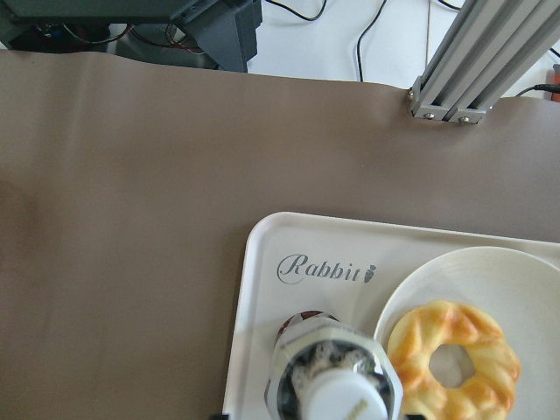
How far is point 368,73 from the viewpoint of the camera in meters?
0.520

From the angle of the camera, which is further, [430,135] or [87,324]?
[430,135]

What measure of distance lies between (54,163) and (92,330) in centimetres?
16.5

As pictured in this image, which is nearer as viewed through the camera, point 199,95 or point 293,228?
point 293,228

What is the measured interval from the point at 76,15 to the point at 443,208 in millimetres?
398

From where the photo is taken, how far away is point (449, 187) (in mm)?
376

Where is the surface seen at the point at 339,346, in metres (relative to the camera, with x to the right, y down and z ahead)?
(0.028, 0.066, 0.194)

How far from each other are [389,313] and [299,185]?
13.8 cm

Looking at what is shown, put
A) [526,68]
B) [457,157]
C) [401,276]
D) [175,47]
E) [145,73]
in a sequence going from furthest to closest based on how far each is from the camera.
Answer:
[175,47] > [145,73] > [457,157] > [401,276] > [526,68]

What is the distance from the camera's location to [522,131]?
1.264 ft

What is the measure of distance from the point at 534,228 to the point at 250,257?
0.257 meters

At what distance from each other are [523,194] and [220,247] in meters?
0.283

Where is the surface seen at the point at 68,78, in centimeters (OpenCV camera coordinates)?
(-21.6, -13.3, 41.2)

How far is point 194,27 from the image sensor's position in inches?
15.75

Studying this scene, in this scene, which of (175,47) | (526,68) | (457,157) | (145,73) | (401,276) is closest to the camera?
(526,68)

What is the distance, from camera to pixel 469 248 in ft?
1.100

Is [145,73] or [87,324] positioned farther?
[145,73]

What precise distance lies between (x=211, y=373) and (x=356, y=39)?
1.436ft

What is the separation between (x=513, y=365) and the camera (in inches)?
12.27

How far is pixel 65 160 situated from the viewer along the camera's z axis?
394 millimetres

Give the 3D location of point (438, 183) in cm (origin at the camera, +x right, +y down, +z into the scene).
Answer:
(14.7, -2.4, 37.7)

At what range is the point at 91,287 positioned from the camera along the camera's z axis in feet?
1.202

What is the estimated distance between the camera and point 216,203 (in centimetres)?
38.0
